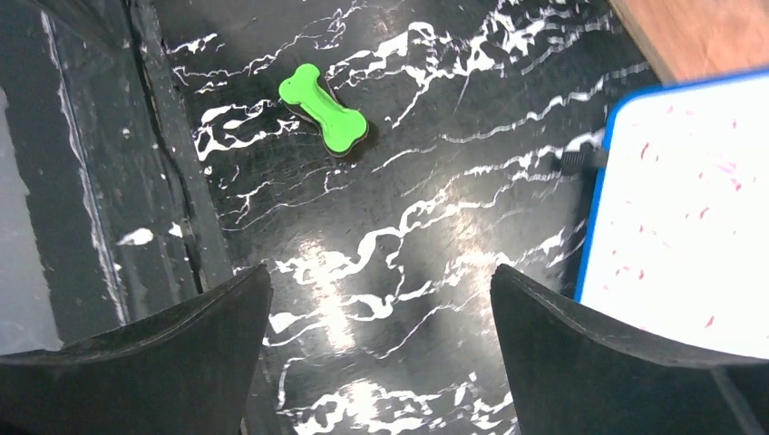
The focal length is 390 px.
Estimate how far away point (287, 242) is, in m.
0.308
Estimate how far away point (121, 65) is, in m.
0.335
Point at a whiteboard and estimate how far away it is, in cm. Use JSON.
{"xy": [674, 272], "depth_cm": 22.8}
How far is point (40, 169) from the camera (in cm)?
32.6
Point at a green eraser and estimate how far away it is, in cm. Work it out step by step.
Pixel: (340, 121)
Edge pixels: (292, 76), (356, 143)
Size in pixels = sqrt((356 - 292)^2 + (143 - 76)^2) = 93 px
Real size ≈ 7.3 cm
Distance from the camera = focal length * real size / size in pixels = 390 * 7.3 / 93 = 30.6 cm
